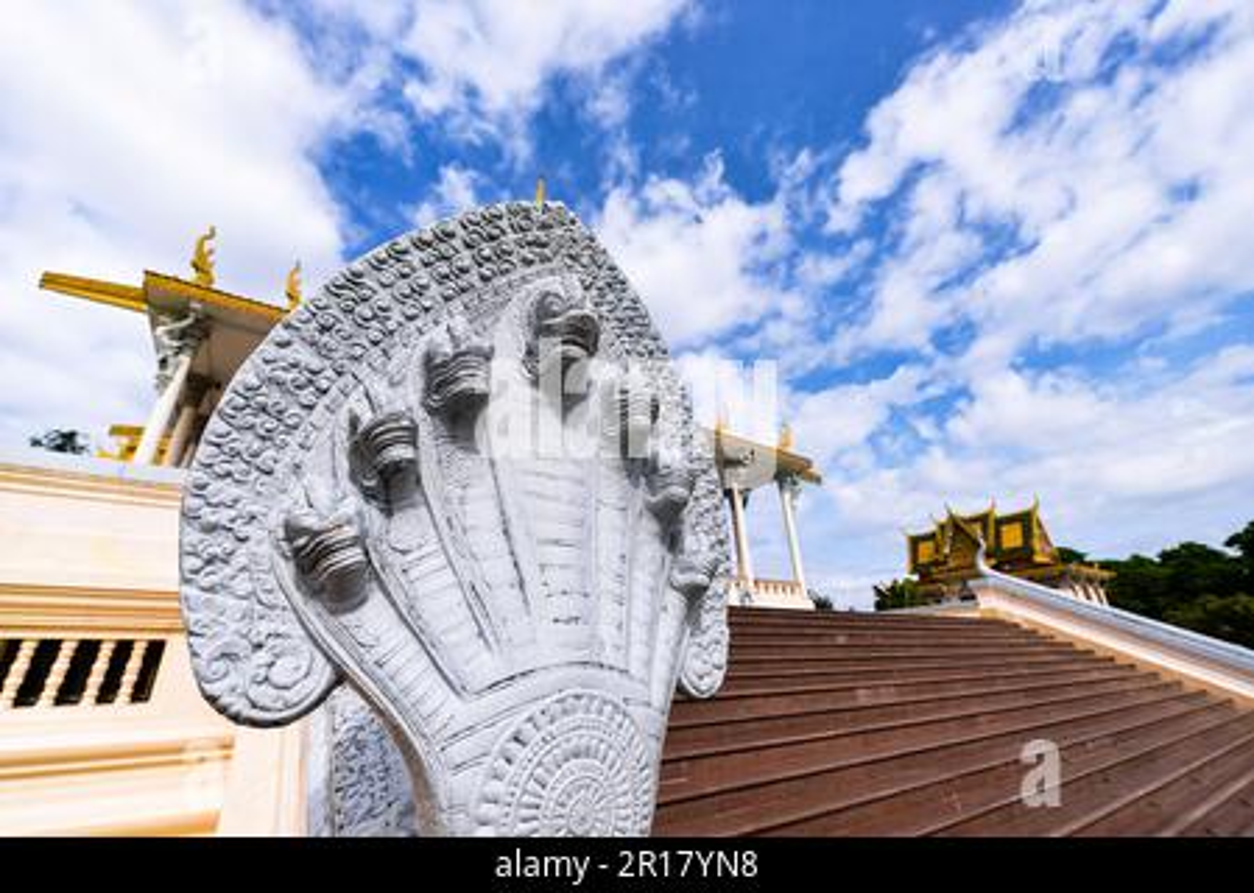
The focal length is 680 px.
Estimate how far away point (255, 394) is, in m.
1.508
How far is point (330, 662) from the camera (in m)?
1.433
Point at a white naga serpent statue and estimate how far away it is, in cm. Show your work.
Location: (467, 528)
Opposite edges: (400, 238), (540, 830)
Apparent size = sqrt((540 - 400)^2 + (830 - 238)^2) = 608 px
Actual size ≈ 140.0 cm
Distance from the camera = focal length * actual size / apparent size = 680 * 140.0 / 608 = 156.6 cm
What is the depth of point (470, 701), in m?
1.446
